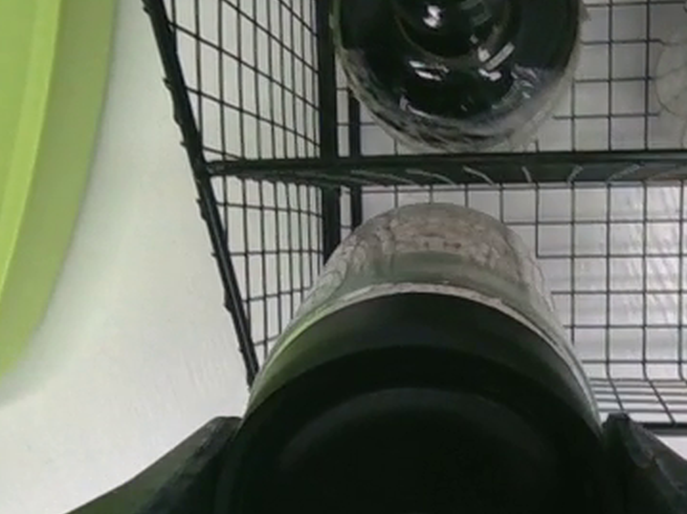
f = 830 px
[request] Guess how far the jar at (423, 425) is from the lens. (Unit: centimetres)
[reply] 11.2 cm.
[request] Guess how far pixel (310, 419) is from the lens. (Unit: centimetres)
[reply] 11.4 cm.
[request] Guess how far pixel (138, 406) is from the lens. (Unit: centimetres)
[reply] 38.8 cm.
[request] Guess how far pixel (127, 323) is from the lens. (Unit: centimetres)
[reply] 38.7 cm.
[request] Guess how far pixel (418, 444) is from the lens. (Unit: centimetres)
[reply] 11.2 cm.
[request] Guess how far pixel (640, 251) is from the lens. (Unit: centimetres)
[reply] 32.8 cm.
